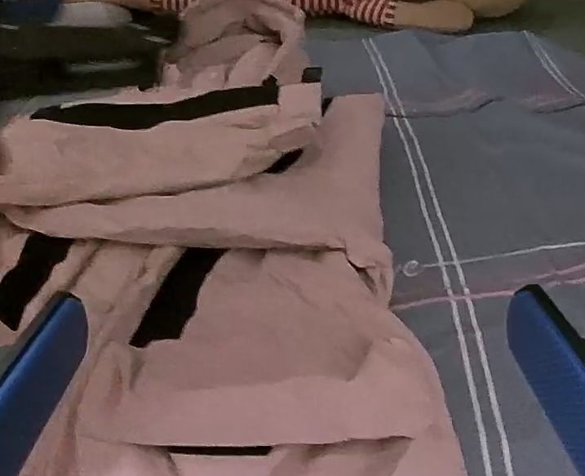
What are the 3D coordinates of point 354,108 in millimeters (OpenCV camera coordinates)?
(67, -138, 528)

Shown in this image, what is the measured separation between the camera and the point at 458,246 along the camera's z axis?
1.426ft

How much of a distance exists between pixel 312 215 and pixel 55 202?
0.781 feet

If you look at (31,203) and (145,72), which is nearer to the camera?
(145,72)

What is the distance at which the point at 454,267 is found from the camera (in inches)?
16.40

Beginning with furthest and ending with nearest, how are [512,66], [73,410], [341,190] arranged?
[512,66] > [341,190] > [73,410]

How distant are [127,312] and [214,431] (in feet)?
0.500

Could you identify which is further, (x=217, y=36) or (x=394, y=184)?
(x=217, y=36)

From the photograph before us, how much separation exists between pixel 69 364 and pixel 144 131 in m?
0.419

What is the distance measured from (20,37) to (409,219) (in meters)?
0.388

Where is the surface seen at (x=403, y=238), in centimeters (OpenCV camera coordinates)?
(10.1, 0.1, 45.6)

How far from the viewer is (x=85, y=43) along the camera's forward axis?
179 mm

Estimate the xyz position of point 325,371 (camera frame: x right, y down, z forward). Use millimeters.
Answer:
(18, 76, 279)

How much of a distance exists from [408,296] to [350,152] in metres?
0.161

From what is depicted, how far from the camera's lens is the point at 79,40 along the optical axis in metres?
0.176

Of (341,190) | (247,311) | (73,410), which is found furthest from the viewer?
(341,190)

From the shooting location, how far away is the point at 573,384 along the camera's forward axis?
8.1 cm

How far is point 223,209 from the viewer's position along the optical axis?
0.419 m

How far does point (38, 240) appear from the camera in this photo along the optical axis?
0.442m

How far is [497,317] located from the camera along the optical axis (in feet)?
1.207

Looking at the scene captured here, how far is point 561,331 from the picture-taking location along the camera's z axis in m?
0.090

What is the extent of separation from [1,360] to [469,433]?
292 millimetres

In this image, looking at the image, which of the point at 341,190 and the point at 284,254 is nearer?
the point at 284,254
